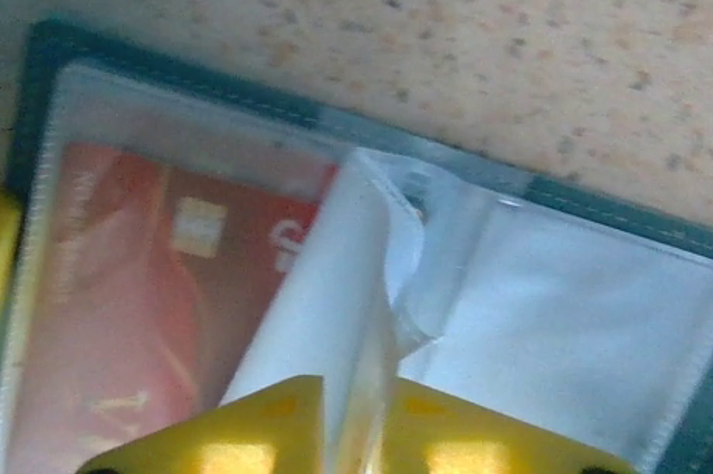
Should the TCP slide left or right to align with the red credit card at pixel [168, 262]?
left
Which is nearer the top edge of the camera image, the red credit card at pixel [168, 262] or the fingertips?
the red credit card at pixel [168, 262]
